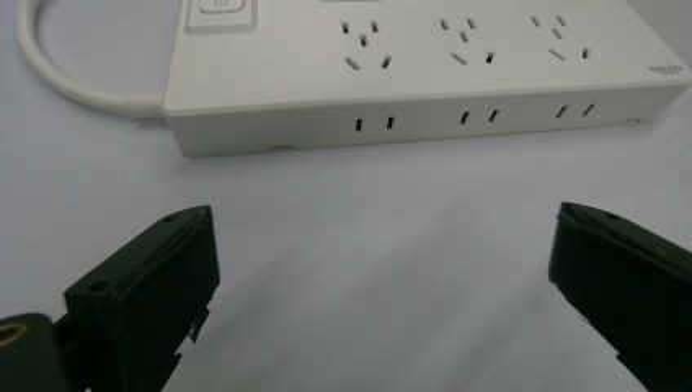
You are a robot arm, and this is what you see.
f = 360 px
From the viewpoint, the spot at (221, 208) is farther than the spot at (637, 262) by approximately 66 millimeters.
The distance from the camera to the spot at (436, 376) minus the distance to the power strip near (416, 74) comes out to -33 millimeters.
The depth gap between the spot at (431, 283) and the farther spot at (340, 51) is 22 millimeters.
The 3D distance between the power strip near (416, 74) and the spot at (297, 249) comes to 82 millimeters.
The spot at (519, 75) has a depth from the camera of 142 millimeters.
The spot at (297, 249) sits 126 millimeters from the camera.
